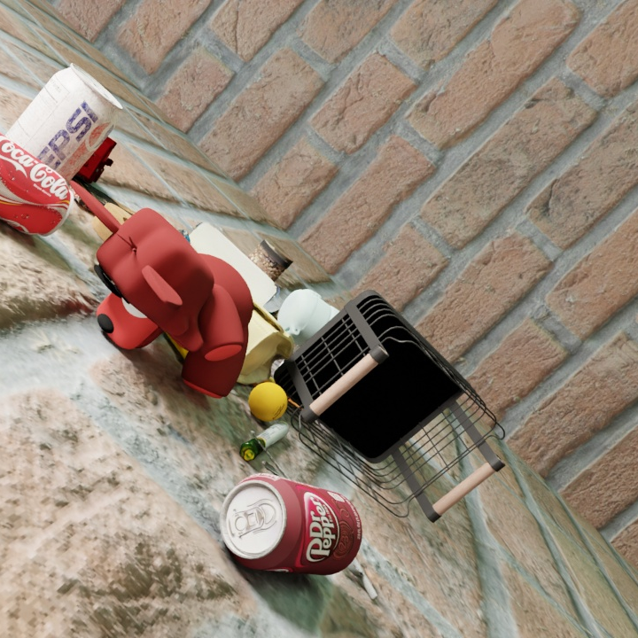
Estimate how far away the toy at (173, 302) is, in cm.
71.4
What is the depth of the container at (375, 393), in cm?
92.8
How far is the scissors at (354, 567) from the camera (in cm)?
70.2
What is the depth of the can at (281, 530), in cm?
58.2
